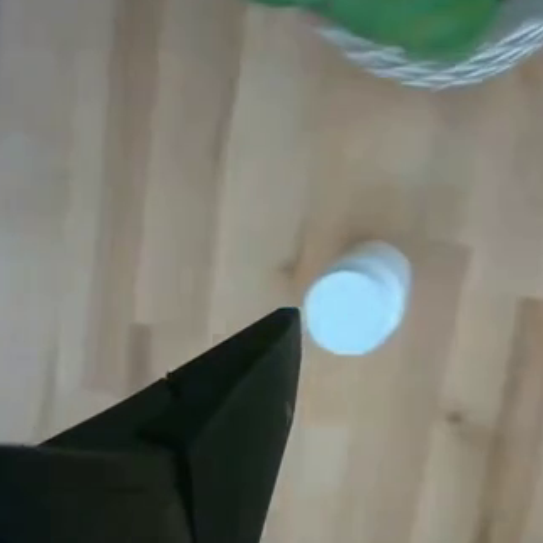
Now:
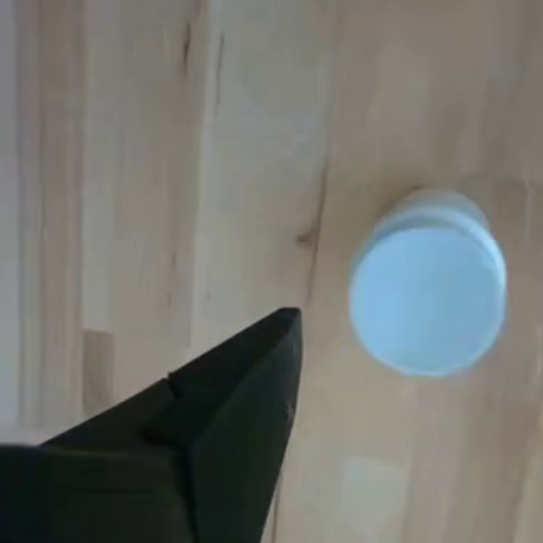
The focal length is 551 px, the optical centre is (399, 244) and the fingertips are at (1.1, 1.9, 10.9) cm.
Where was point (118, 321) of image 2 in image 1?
[158, 318]
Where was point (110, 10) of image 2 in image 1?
[170, 112]
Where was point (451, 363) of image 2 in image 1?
[380, 359]
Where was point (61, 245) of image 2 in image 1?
[123, 264]
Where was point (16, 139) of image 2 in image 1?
[99, 188]
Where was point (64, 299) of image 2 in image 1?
[121, 301]
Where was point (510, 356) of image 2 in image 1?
[421, 356]
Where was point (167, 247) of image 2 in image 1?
[194, 269]
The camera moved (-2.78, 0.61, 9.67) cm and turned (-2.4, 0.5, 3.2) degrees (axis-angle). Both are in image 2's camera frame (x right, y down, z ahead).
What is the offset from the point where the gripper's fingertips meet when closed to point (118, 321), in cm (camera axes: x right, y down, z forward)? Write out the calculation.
Match in image 1: (158, 318)
Lens distortion: small
With the camera's turn undone = (158, 318) rotated by (2.4, -0.5, -3.2) degrees = (157, 308)
Shift in x = 157 - 118 = 39 px
Pixels from centre = 157 - 399 = -242 px
Depth = (focal length · move right - pixels from centre · move ahead) / shift = (551 · (-2.78) - (-242) · 9.67) / 39 = (-1531.78 - (-2340.14)) / 39 = 808.36 / 39 = 20.7 cm
Right of the camera = (x - centre x) · depth / focal length = (118 - 399) · 20.7 / 551 = -10.6 cm
Down from the camera = (y - centre y) · depth / focal length = (321 - 244) · 20.7 / 551 = 2.9 cm
Offset = (right, down, depth) - fingertips = (-10.6, 2.9, 20.7) - (1.1, 1.9, 10.9) = (-11.7, 1.0, 9.8) cm
Between the fingers? no
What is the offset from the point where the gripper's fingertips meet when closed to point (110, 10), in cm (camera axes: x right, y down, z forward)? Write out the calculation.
Match in image 1: (170, 112)
Lens distortion: small
With the camera's turn undone = (170, 112) rotated by (2.4, -0.5, -3.2) degrees = (154, 100)
Shift in y = 100 - 10 = 90 px
Pixels from centre = 100 - 244 = -144 px
Depth = (focal length · move down - pixels from centre · move ahead) / shift = (551 · 0.61 - (-144) · 9.67) / 90 = (336.11 - (-1392.48)) / 90 = 1728.59 / 90 = 19.2 cm
Right of the camera ≈ -10.2 cm
Down from the camera ≈ -8.3 cm
Offset = (right, down, depth) - fingertips = (-10.2, -8.3, 19.2) - (1.1, 1.9, 10.9) = (-11.3, -10.2, 8.3) cm
Between the fingers? no
